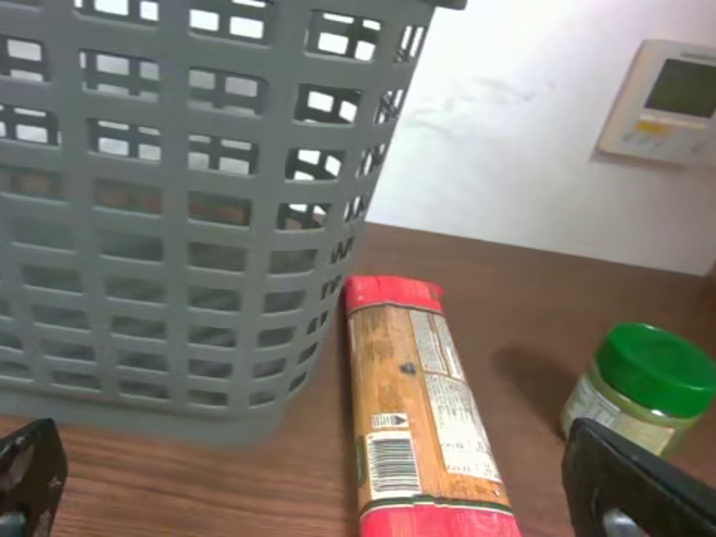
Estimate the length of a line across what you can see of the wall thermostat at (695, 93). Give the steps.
True size ≈ 12.9 cm
Endpoints: (685, 163), (703, 46)
Size in the image = sqrt((703 - 685)^2 + (163 - 46)^2) = 118 px
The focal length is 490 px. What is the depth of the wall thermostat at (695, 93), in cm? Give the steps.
Distance = focal length * true size / size in the image = 490 * 12.9 / 118 = 53.6 cm
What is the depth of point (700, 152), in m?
0.568
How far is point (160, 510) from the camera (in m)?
0.255
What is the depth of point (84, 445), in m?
0.281
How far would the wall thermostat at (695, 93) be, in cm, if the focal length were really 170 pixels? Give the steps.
Distance = focal length * true size / size in the image = 170 * 12.9 / 118 = 18.6 cm
